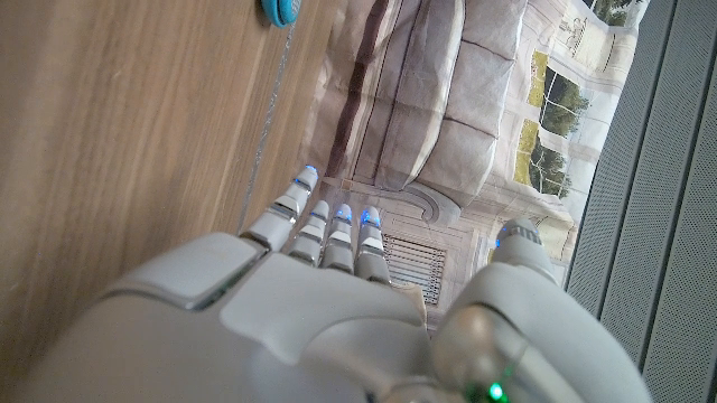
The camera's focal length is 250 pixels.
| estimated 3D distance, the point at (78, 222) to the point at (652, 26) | 217 centimetres. |
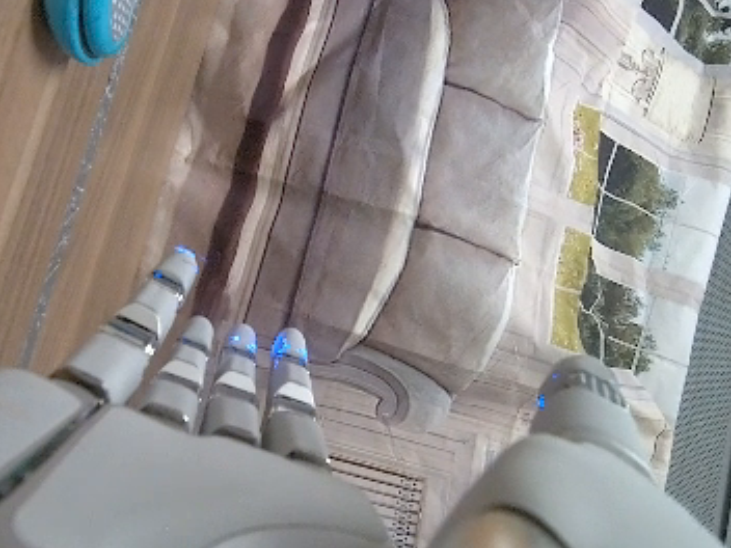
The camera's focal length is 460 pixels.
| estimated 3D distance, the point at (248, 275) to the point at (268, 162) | 14 centimetres. |
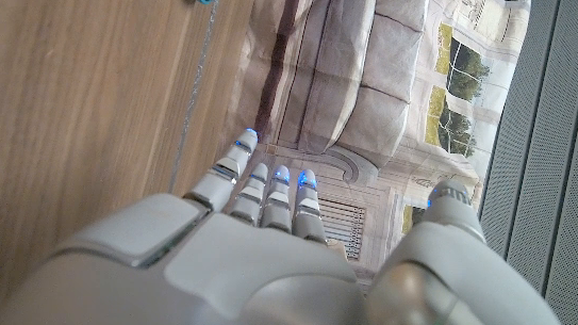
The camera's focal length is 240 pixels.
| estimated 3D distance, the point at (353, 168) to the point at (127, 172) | 54 centimetres. |
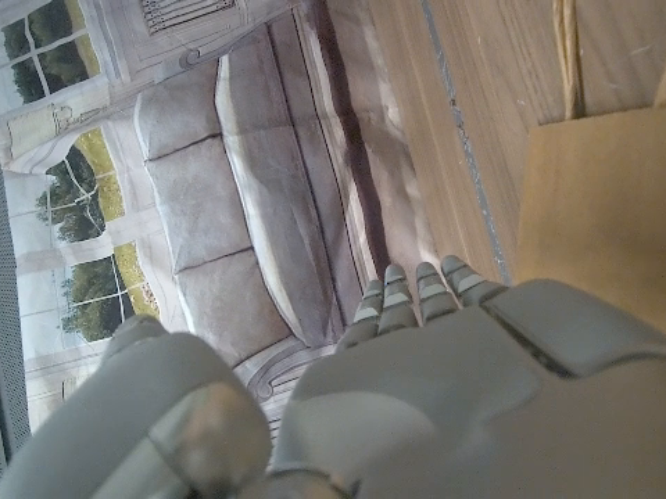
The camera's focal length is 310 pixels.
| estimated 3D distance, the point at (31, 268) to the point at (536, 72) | 87 centimetres. |
